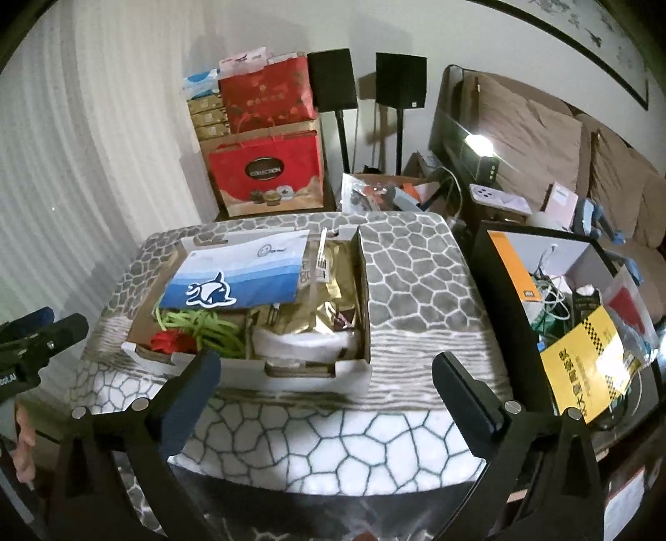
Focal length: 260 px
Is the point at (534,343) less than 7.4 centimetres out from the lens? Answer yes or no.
No.
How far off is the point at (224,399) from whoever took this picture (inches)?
8.7 inches.
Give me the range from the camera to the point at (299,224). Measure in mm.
418 millimetres.
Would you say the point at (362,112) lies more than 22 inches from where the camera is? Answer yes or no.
Yes.
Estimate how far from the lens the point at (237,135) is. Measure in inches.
26.9 inches.
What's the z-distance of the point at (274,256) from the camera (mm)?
259 millimetres.
